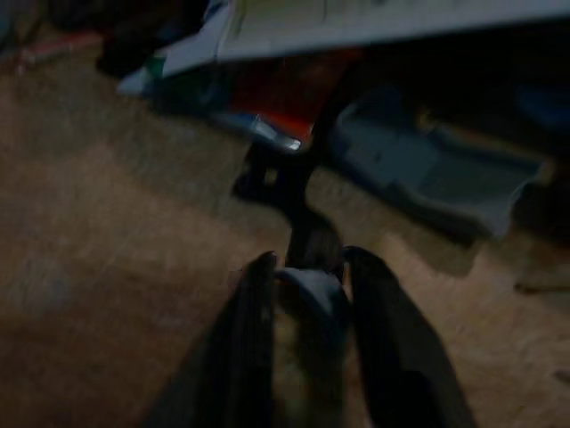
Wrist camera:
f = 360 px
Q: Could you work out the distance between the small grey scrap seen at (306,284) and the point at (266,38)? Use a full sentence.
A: The real-world distance between the small grey scrap seen at (306,284) and the point at (266,38) is approximately 8.8 cm.
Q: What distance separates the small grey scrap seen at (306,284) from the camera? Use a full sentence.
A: In camera coordinates, the small grey scrap seen at (306,284) has a depth of 10.9 cm.
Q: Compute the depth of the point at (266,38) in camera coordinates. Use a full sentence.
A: The distance from the camera to the point at (266,38) is 13.2 cm.
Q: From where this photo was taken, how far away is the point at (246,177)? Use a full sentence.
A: Looking through the camera, the point at (246,177) is about 15.4 cm away.
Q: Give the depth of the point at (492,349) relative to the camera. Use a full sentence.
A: Seen from the camera, the point at (492,349) lies at a depth of 11.7 cm.
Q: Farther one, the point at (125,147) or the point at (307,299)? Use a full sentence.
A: In terms of distance to the camera, between the point at (125,147) and the point at (307,299) the larger belongs to the point at (125,147).
